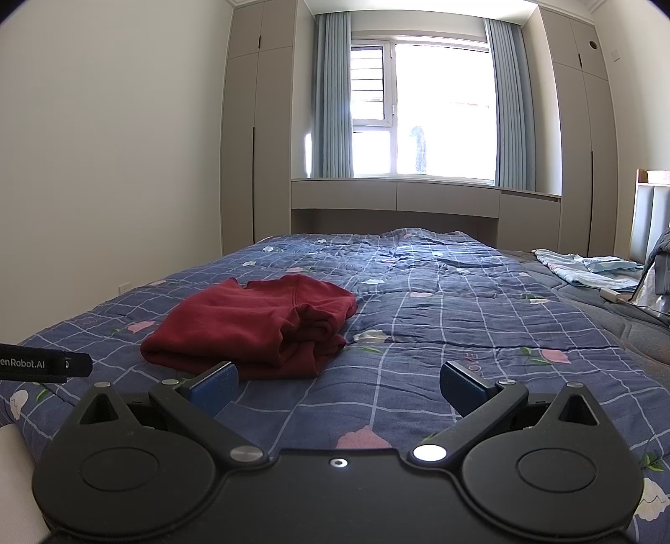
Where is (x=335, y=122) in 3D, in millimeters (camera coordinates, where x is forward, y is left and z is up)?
(2231, 36, 1316)

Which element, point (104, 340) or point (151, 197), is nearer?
point (104, 340)

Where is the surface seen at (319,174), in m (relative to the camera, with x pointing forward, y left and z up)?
(2.364, 0.159, 0.906)

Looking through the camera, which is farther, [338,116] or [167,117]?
[338,116]

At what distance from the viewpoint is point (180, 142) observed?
1583 millimetres

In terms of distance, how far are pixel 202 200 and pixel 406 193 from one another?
1348 mm

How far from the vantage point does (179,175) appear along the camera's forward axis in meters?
1.64

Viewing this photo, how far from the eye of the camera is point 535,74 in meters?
1.71

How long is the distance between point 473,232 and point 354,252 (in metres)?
1.22

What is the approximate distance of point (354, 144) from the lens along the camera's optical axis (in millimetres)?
2317

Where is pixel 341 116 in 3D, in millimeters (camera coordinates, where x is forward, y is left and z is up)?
(2213, -11, 1362)

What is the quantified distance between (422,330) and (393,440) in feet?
0.76

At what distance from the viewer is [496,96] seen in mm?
1926

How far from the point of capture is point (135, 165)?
127.7cm

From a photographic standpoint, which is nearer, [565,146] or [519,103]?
[565,146]

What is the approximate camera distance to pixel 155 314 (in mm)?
491

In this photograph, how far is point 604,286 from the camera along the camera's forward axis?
0.74 m

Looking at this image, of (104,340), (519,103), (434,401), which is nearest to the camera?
(434,401)

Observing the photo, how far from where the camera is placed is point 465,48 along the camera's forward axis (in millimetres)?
2009

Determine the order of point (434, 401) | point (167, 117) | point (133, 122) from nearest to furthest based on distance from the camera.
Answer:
point (434, 401) → point (133, 122) → point (167, 117)

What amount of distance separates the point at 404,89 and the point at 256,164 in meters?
1.41

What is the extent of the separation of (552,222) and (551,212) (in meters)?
0.07

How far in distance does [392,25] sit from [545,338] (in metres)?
2.92
